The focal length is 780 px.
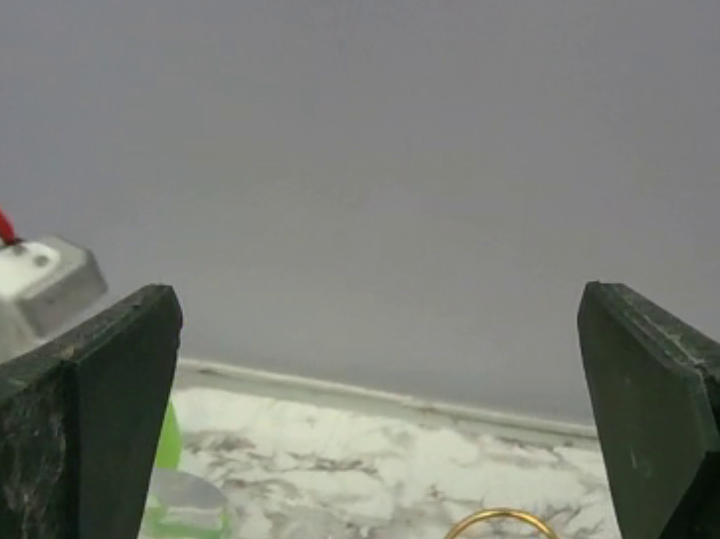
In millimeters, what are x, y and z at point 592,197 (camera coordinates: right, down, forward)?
(208, -64, 685)

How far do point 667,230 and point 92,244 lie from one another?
0.649m

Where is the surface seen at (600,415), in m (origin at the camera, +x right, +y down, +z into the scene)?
(0.042, 0.026, 0.137)

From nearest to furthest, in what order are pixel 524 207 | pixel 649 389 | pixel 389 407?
pixel 649 389 < pixel 524 207 < pixel 389 407

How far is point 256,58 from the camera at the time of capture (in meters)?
0.713

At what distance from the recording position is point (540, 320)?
793 mm

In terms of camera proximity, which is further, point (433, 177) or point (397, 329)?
point (397, 329)

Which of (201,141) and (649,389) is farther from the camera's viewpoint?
(201,141)

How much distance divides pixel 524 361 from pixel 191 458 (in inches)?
14.92

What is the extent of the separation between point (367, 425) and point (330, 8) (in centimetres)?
46.2

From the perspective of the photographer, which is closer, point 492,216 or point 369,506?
point 492,216

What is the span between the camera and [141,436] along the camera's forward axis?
13.3cm

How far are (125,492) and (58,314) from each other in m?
0.265

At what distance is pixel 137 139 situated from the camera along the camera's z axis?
0.822 meters

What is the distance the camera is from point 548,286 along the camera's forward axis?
762mm

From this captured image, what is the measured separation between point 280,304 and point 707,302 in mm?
455

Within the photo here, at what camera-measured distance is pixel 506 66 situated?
2.086 feet

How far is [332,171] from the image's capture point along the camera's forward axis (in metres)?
0.763

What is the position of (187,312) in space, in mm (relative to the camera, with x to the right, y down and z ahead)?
(-207, 50, 965)

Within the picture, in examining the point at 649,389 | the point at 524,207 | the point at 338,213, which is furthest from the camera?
the point at 338,213

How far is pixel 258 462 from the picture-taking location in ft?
2.853

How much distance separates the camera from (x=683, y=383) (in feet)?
0.312

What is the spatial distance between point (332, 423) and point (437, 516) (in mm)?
171
